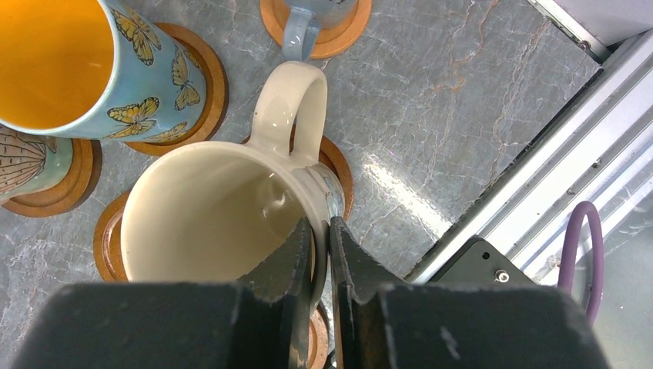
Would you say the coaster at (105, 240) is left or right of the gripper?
left

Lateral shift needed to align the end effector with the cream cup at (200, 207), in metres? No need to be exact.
left by 0.06

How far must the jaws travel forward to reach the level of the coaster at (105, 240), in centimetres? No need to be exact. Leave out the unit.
6

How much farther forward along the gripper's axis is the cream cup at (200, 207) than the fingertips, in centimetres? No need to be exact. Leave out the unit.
2

